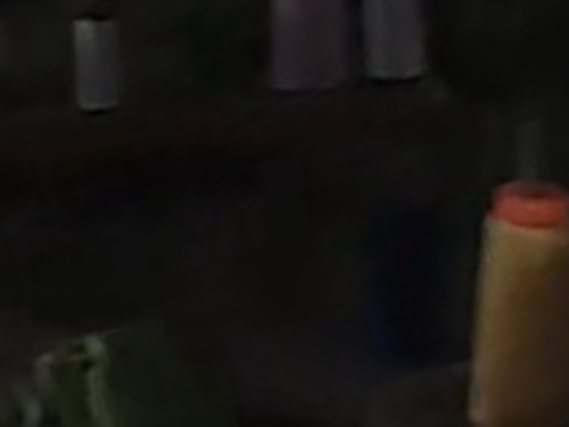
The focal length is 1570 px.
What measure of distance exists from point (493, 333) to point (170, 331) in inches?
46.85

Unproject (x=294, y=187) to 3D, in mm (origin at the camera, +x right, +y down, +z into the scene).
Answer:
(11, -31, 1872)

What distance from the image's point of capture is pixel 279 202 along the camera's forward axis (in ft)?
6.156

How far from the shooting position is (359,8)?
186.2cm

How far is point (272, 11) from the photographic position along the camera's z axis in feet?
6.063

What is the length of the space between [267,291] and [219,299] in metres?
0.056

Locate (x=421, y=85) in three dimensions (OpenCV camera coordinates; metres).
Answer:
(0.154, -0.146, 1.826)

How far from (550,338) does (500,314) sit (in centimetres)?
2.2

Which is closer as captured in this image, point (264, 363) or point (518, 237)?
point (518, 237)

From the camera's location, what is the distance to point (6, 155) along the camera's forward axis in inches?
73.63

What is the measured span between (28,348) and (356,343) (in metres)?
0.386

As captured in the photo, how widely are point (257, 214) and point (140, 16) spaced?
0.274m

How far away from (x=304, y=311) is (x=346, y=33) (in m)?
0.329

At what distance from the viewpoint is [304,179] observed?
1869 mm

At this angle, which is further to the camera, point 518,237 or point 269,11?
point 269,11

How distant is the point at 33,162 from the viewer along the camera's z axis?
6.136 ft

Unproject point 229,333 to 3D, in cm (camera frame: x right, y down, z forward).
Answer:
(-6.4, 14.1, 185.5)

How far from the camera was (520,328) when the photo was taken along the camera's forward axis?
679 millimetres

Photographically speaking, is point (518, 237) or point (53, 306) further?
point (53, 306)

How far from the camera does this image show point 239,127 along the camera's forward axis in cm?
187.0

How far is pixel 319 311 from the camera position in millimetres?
1868
